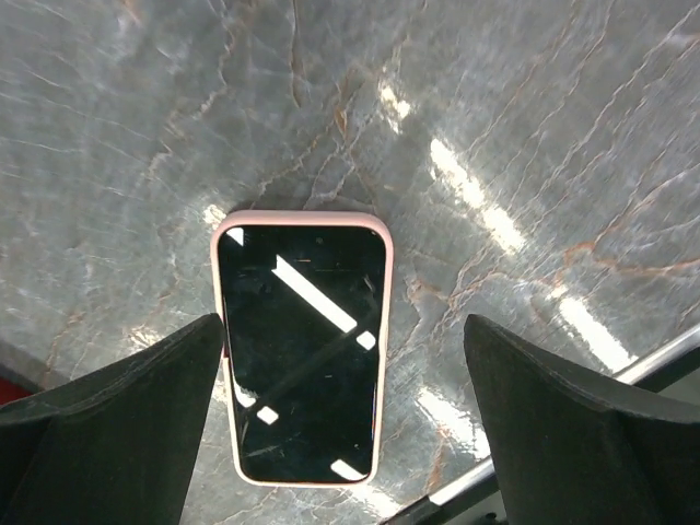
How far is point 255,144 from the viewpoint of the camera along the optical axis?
0.169 meters

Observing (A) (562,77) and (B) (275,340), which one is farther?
(B) (275,340)

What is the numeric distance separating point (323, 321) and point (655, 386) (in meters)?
0.171

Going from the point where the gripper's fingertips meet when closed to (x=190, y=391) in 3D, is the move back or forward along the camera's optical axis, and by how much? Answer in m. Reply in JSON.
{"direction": "back", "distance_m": 0.030}

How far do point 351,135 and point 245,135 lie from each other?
0.137 ft

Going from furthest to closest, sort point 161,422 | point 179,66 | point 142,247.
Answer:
point 142,247
point 179,66
point 161,422

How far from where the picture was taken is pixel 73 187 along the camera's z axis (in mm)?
175

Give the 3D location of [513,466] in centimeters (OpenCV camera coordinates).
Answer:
(4.1, 5.1, 10.6)

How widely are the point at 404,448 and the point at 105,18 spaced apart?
239 millimetres

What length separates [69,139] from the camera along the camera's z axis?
16.7cm

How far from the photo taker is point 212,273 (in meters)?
0.179

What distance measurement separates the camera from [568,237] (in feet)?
0.615

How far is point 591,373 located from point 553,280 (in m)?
0.112

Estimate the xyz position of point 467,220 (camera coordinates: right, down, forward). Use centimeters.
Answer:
(5.1, -1.8, 18.4)

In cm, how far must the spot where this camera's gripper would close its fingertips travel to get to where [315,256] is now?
3.9

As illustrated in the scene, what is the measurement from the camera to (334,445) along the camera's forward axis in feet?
0.726

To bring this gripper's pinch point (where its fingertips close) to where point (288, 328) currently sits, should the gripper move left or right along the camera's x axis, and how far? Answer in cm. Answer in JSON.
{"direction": "left", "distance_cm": 2.5}

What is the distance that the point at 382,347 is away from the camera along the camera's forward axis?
195 mm

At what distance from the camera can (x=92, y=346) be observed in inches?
8.10

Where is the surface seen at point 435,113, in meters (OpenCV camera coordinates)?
(0.034, -0.058, 0.166)

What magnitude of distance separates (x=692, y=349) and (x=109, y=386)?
0.255 meters

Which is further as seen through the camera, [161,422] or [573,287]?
[573,287]

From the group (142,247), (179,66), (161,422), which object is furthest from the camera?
(142,247)

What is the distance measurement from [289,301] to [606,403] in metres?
0.134

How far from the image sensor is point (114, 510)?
81mm

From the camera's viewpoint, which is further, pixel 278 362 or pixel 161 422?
pixel 278 362

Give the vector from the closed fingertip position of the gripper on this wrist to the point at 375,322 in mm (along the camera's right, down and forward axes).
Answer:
(14, 5, 41)
